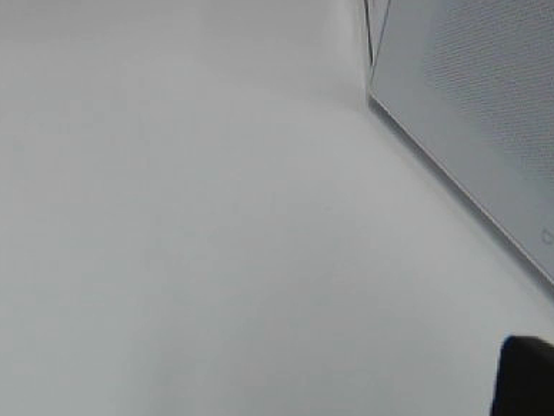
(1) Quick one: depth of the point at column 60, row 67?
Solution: ~20.7 inches
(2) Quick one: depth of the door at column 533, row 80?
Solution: ~14.9 inches
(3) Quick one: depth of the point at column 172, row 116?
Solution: ~19.6 inches
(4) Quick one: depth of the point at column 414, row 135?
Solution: ~19.2 inches
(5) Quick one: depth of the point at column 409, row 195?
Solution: ~18.2 inches
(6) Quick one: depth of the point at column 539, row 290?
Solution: ~16.5 inches
